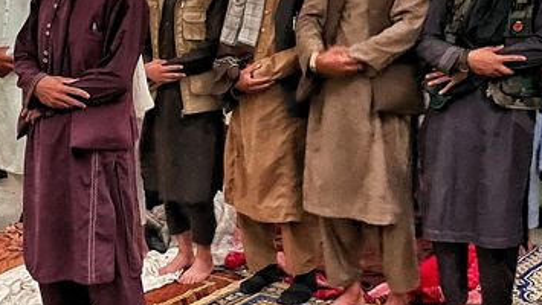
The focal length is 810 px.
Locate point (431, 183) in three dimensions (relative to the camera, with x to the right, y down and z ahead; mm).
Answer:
(598, 118, 3063)

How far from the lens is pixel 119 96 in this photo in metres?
2.56

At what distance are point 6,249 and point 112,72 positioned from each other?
7.72 ft

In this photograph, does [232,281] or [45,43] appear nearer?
[45,43]

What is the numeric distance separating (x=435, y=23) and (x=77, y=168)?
4.64 ft

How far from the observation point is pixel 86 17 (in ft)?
8.34

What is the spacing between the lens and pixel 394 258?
3273 mm

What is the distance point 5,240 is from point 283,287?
1.77 metres

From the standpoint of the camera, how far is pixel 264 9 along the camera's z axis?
3.51 m

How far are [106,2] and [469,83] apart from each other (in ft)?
4.32

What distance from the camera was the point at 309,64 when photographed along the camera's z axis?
3186 millimetres

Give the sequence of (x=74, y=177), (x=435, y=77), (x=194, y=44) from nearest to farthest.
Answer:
(x=74, y=177), (x=435, y=77), (x=194, y=44)

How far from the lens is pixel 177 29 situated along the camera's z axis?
147 inches

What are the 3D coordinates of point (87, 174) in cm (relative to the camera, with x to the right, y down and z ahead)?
(-58, 7, 253)

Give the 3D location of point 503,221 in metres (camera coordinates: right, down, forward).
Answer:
(0.82, 0.25, 2.92)

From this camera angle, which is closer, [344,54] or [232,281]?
[344,54]

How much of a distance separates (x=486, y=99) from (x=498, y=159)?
0.71 ft

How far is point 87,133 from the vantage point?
2.50m

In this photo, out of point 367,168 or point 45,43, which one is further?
point 367,168

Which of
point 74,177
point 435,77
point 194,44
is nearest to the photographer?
point 74,177

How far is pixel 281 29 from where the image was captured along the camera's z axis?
3.47 metres

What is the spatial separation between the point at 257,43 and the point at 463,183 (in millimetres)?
1093

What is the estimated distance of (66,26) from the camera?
2.58m
